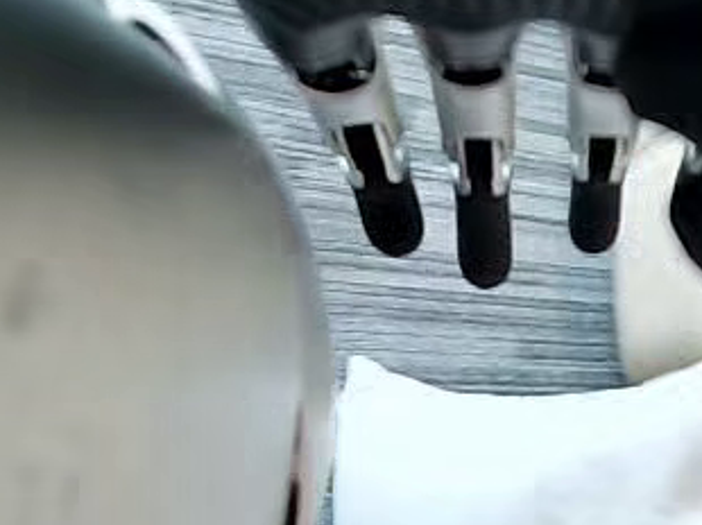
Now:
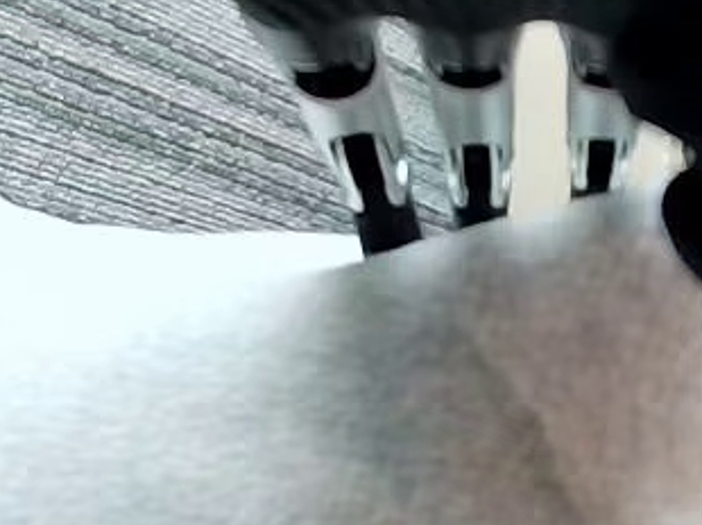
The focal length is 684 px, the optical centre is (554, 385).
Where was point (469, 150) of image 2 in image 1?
on the gripper
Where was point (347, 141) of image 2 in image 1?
on the gripper
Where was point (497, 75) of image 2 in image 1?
on the gripper
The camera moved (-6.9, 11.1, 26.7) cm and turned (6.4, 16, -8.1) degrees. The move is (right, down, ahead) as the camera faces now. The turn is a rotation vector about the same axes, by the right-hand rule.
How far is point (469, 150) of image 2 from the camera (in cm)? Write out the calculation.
Same point in image 1: it moves with the camera, so can't triangulate
Estimated depth ≈ 15.1 cm
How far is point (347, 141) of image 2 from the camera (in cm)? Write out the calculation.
Same point in image 1: it moves with the camera, so can't triangulate
Estimated depth ≈ 12.5 cm
